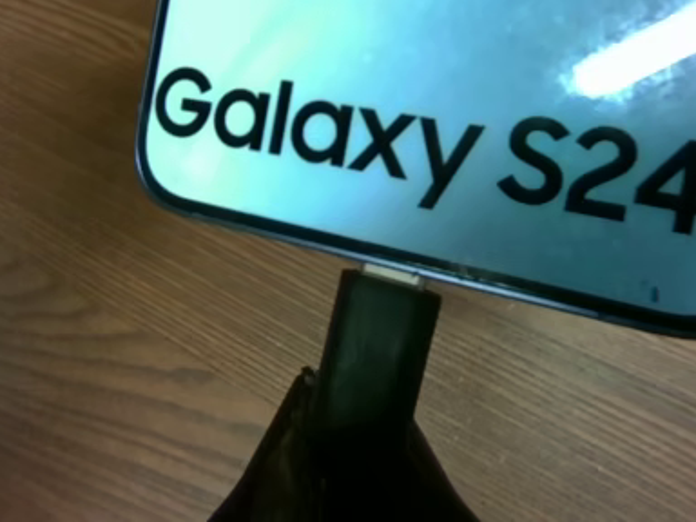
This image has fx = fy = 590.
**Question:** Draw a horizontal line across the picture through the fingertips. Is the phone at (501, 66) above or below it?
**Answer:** above

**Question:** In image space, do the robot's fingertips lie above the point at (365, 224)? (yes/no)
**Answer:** no

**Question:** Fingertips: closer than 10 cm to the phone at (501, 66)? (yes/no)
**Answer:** yes

